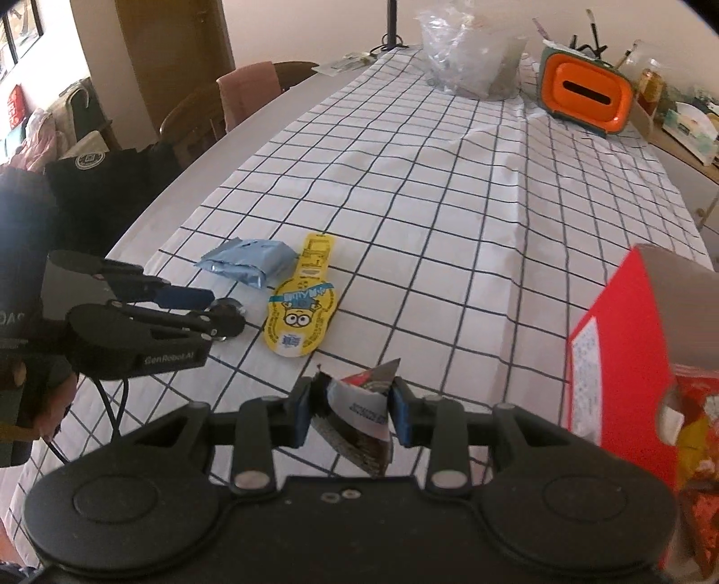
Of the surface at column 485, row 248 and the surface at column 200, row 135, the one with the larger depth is the surface at column 200, row 135.
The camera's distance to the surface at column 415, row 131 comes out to 43.5 centimeters.
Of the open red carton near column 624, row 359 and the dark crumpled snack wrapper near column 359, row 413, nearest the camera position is the dark crumpled snack wrapper.
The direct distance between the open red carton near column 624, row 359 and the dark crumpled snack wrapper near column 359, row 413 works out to 15.4 centimeters.
